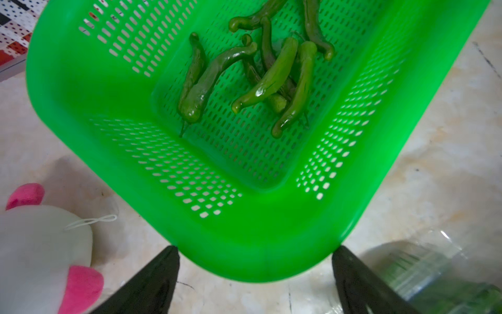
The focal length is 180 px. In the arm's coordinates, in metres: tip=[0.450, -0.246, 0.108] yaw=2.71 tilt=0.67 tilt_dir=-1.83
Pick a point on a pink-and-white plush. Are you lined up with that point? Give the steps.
Pink-and-white plush: at (49, 281)
Spot straight below the gripper: (252, 254)
Offset right in the image ≈ -0.183 m
Offset up in the image ≈ -0.040 m
Image right, in the arm's axes = (cos(yaw), sin(yaw)) = (cos(2.71), sin(2.71)) = (-0.908, 0.418)
Image up, in the arm's axes = (-sin(yaw), cos(yaw)) = (-0.418, -0.908)
Move = offset right × image right + offset up × image up = -0.183 × (-0.908, 0.418) + (-0.040) × (-0.418, -0.908) = (0.183, -0.040) m
Target = tip + move = (0.450, -0.246) + (0.183, -0.040) = (0.633, -0.286) m
Length of the move = √(0.183² + (-0.040)²) = 0.187 m
Lined up (within 0.02 m)? 0.187 ≥ 0.02, so no
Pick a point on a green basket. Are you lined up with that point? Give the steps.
Green basket: at (112, 52)
Spot straight below the gripper: (252, 254)
Offset right in the image ≈ -0.144 m
Offset up in the image ≈ 0.158 m
Image right, in the arm's axes = (cos(yaw), sin(yaw)) = (cos(2.71), sin(2.71)) = (-0.908, 0.418)
Image up, in the arm's axes = (-sin(yaw), cos(yaw)) = (-0.418, -0.908)
Move = offset right × image right + offset up × image up = -0.144 × (-0.908, 0.418) + 0.158 × (-0.418, -0.908) = (0.065, -0.204) m
Target = tip + move = (0.450, -0.246) + (0.065, -0.204) = (0.515, -0.450) m
Length of the move = √(0.065² + (-0.204)²) = 0.214 m
Lined up (within 0.02 m)? 0.214 ≥ 0.02, so no
